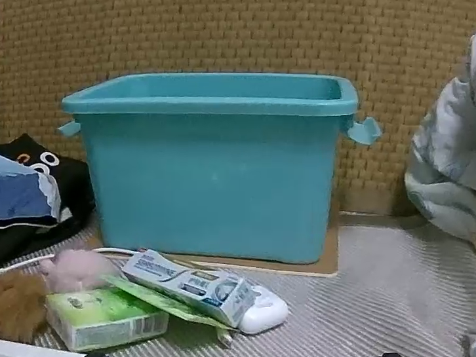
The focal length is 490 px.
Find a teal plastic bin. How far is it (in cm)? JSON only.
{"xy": [215, 167], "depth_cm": 41.2}
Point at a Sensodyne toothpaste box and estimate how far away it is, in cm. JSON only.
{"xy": [185, 281], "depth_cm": 35.9}
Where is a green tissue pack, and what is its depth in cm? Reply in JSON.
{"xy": [107, 321], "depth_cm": 31.2}
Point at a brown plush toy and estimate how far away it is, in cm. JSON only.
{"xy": [8, 304], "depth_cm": 31.8}
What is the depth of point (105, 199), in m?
0.448
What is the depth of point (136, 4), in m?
0.578
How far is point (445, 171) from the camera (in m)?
0.452
